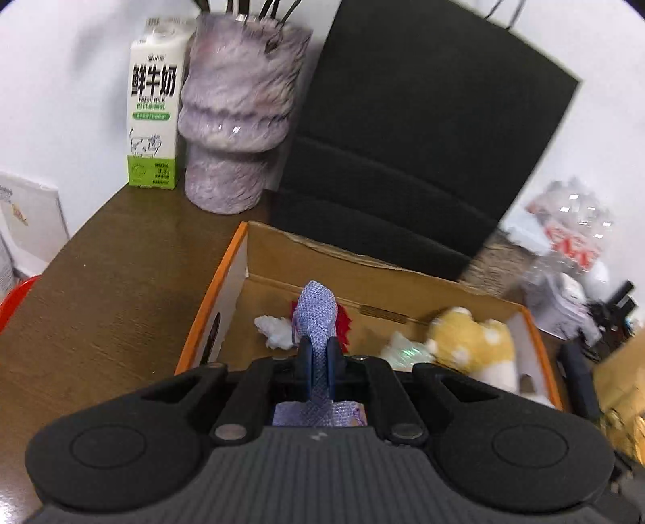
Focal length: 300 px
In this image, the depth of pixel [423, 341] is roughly 312 millimetres.
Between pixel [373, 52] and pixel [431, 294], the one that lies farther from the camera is pixel [431, 294].
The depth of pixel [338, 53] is 225 millimetres.
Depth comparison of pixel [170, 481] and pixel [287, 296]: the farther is pixel [287, 296].
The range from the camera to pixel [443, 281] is 285 millimetres.
